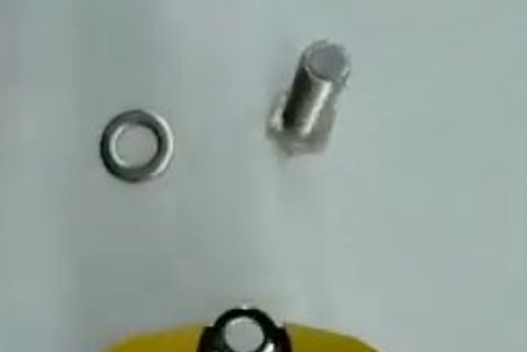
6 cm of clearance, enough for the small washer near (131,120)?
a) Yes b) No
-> a
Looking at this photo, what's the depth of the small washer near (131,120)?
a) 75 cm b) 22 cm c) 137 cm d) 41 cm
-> b
